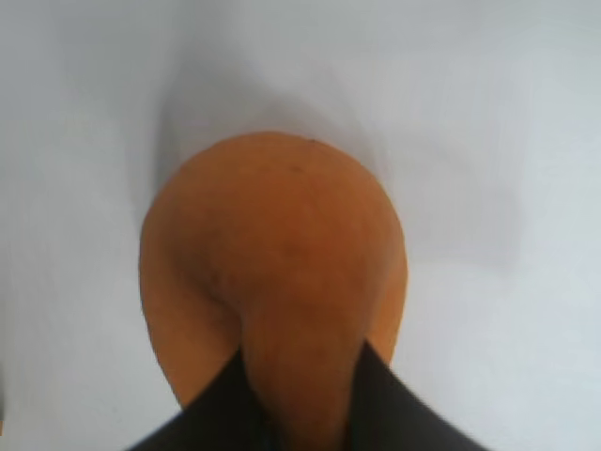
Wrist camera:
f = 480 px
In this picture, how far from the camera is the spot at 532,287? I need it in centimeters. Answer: Approx. 14.3 centimeters.
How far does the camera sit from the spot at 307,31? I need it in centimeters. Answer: Approx. 13.1 centimeters.
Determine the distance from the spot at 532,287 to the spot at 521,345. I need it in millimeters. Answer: Approx. 19 millimeters.
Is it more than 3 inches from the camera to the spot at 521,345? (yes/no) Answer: Yes.
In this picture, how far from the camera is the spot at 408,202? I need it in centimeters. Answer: Approx. 14.1 centimeters.
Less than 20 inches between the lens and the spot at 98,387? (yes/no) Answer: Yes.
